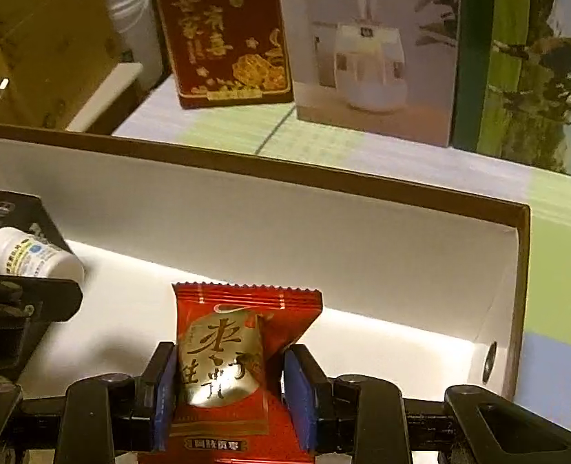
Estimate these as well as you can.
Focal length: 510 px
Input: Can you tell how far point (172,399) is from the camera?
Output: The depth of point (172,399) is 11.8 centimetres.
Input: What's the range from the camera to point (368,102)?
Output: The camera is separated from point (368,102) by 39.9 centimetres.
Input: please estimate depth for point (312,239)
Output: In this image, the depth of point (312,239) is roughly 26.4 centimetres.
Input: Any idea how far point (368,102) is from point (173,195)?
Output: A straight line from point (368,102) to point (173,195) would be 19.5 centimetres long.
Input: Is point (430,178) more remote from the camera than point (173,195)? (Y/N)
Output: Y.
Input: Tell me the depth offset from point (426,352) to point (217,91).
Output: The range offset of point (217,91) beyond point (426,352) is 16.6 centimetres.
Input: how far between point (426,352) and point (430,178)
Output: Measured in 3D, the distance from point (426,352) to point (430,178) is 14.9 centimetres.
